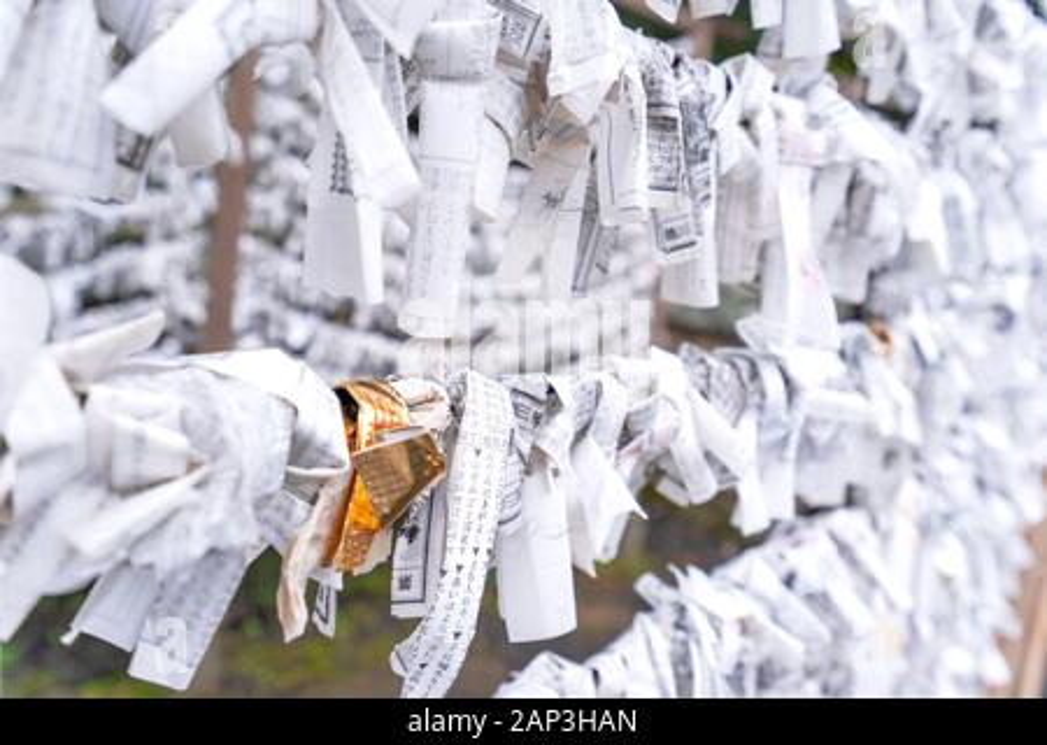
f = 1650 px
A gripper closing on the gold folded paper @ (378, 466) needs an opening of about 2.7 cm.
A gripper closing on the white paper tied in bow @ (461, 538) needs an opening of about 1.5 cm.
